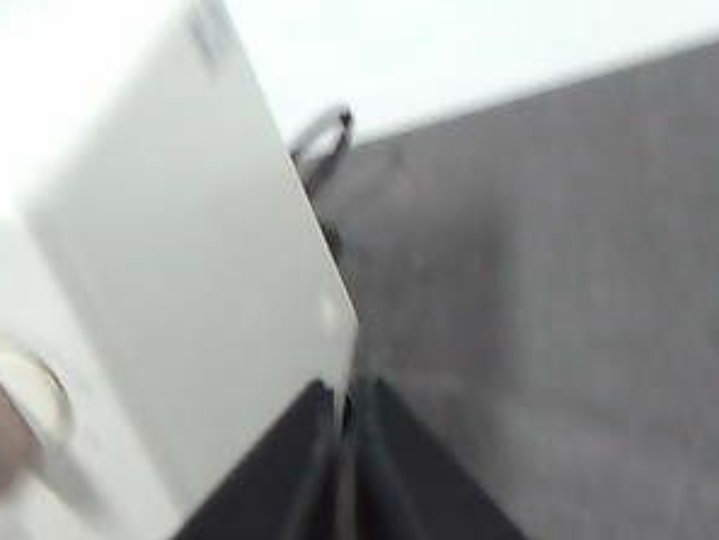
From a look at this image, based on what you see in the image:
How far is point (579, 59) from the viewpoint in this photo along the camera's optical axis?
712 millimetres

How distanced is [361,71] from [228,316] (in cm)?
40.5

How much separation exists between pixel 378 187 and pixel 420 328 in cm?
17.7

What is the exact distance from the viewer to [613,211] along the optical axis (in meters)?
0.565

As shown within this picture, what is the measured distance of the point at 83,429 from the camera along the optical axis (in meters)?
0.287

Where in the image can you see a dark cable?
[320, 144]

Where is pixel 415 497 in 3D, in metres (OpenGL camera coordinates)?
(0.005, -0.019, -0.095)

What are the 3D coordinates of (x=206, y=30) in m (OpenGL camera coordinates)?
(-0.058, 0.091, -0.406)

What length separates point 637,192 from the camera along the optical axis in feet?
1.881

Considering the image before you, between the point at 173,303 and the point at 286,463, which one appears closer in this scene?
the point at 286,463

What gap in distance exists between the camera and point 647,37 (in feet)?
2.295

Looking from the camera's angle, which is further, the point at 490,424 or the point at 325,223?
the point at 325,223

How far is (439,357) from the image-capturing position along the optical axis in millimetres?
512

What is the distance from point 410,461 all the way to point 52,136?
0.211 metres

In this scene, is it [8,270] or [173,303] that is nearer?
[8,270]

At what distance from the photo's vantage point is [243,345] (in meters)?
0.366

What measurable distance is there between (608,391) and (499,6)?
0.333 metres

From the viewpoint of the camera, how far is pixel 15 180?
0.862ft
